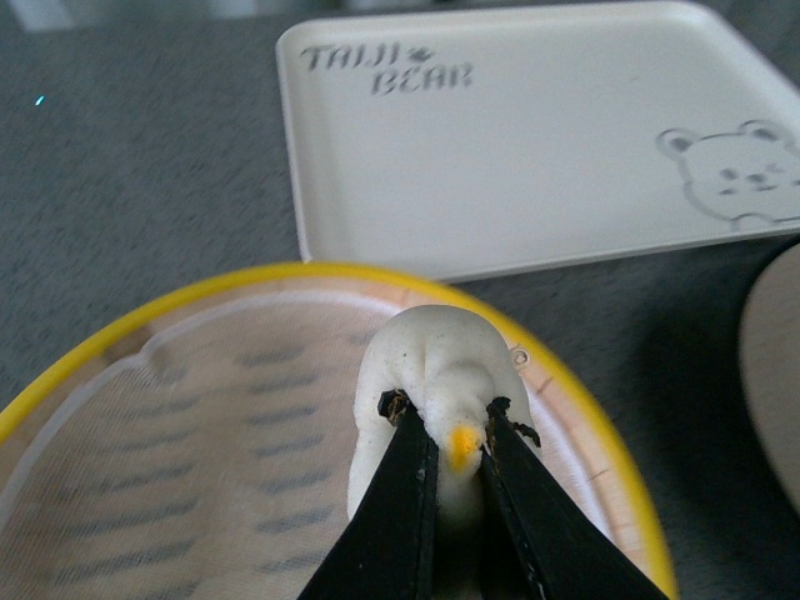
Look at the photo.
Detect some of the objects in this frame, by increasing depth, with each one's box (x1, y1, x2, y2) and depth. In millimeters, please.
1. plate with yellow rim: [0, 264, 678, 600]; 189 mm
2. beige round object: [740, 245, 800, 512]; 227 mm
3. white rectangular tray: [278, 2, 800, 280]; 350 mm

